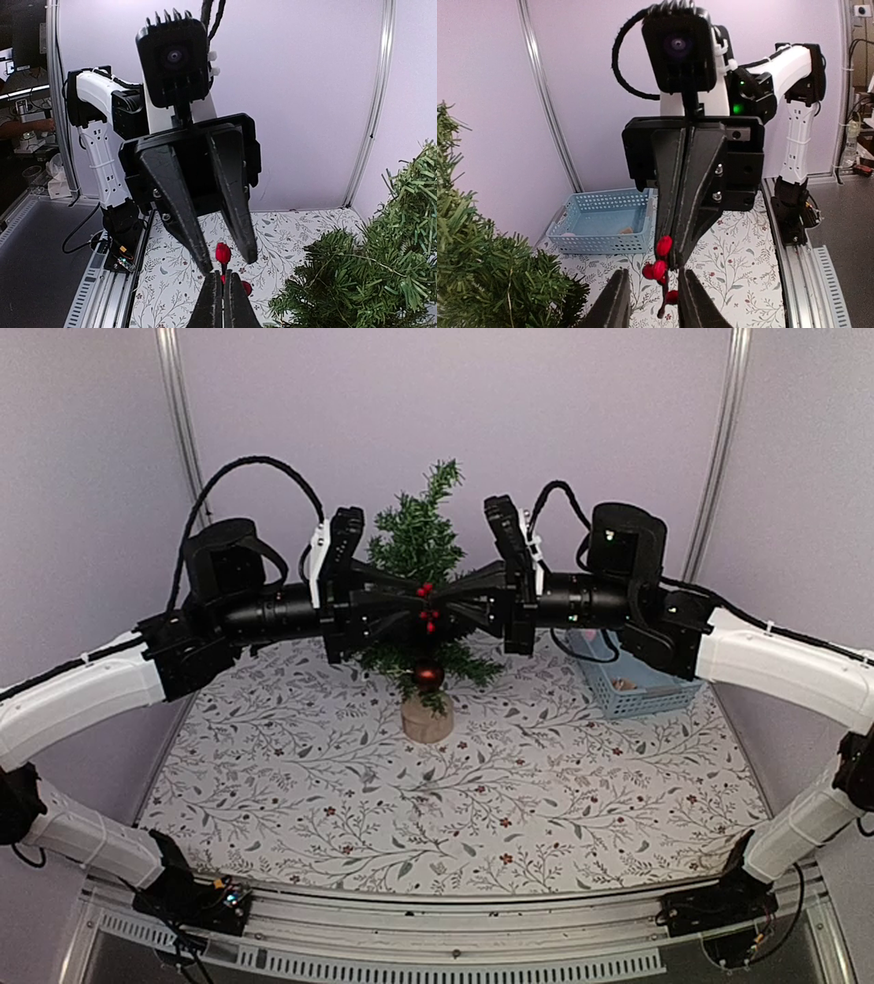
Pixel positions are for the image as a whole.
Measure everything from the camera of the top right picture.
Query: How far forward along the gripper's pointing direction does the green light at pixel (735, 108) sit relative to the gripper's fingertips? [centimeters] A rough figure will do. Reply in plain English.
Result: The forward offset of the green light at pixel (735, 108) from the gripper's fingertips along the approach axis is 18 cm.
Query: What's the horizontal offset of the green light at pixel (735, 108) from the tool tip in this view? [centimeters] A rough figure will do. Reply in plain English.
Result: The lateral move that lines the hand up with the green light at pixel (735, 108) is 9 cm to the right.
